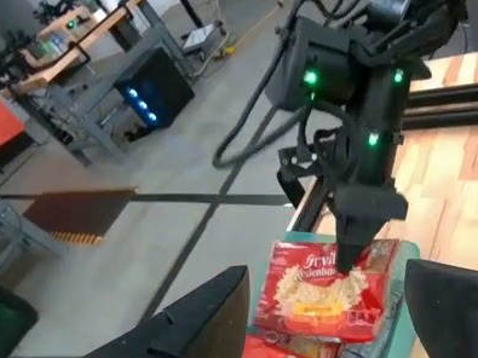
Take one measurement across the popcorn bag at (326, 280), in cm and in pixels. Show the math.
Real size: about 10.3 cm
Edges: (318, 336), (332, 244)
Apparent size = sqrt((332 - 318)^2 + (336 - 244)^2) = 93 px
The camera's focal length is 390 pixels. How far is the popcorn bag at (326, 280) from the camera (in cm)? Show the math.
Depth = focal length * real size / apparent size = 390 * 10.3 / 93 = 43.2 cm
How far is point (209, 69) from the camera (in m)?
3.64
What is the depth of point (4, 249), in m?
2.67
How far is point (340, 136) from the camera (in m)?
0.36
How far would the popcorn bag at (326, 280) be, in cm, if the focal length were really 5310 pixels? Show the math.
Depth = focal length * real size / apparent size = 5310 * 10.3 / 93 = 588.1 cm
